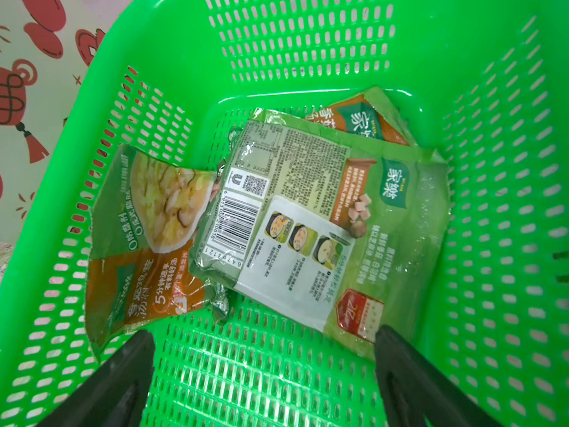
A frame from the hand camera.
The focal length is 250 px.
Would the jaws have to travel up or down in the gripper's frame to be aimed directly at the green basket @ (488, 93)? Up
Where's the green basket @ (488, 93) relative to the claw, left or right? Right
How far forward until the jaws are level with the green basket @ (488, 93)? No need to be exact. Approx. 8 centimeters
